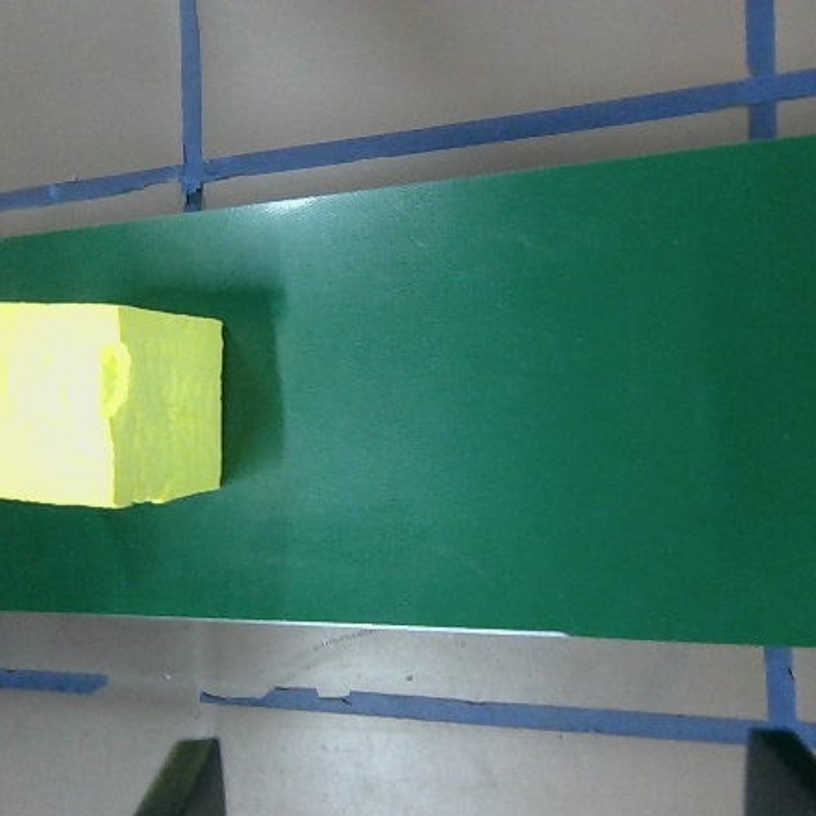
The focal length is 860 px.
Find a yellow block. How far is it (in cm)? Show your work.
Location: (97, 398)
Edge pixels: (93, 304), (93, 506)
Apparent size = 506 − 304 = 202 px
Actual size ≈ 6.2 cm
Depth = focal length × actual size ÷ apparent size = 860 × 6.2 ÷ 202 = 26.4 cm
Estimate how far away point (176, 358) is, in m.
0.29
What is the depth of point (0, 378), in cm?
27.1
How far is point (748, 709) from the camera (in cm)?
32.6
